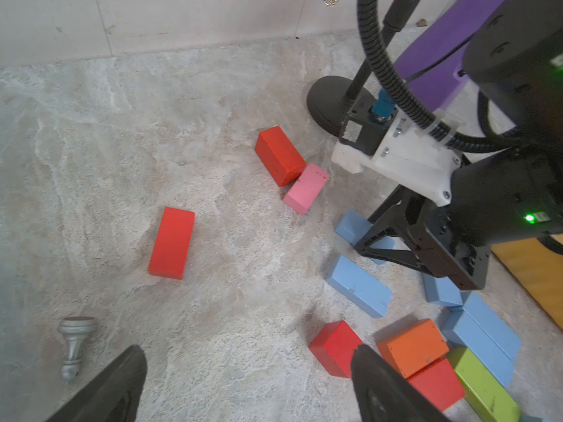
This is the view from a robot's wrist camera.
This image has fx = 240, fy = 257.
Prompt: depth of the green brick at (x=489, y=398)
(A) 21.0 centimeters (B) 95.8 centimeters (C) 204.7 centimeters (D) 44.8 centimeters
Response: (A) 21.0 centimeters

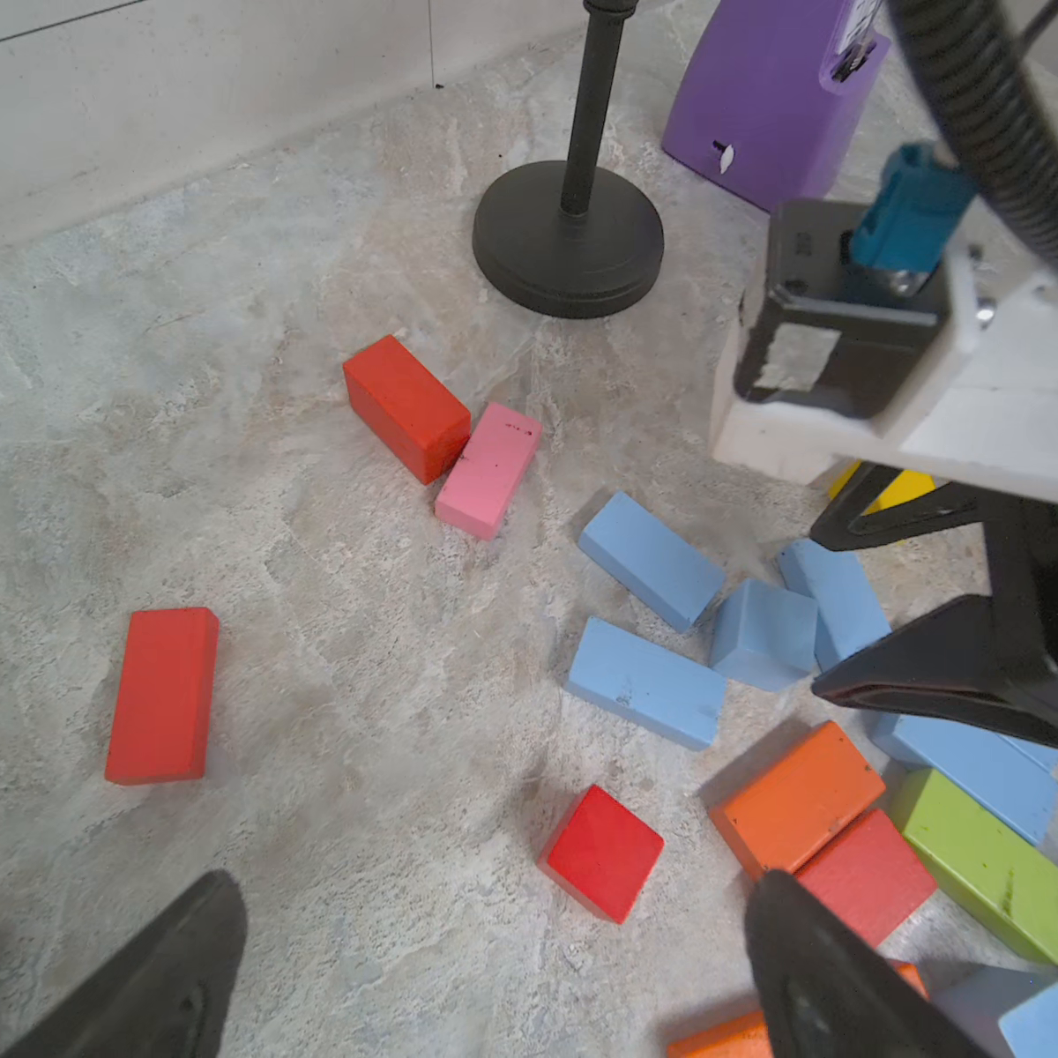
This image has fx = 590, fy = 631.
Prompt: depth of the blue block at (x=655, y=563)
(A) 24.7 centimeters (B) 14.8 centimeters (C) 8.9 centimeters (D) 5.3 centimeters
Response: (A) 24.7 centimeters

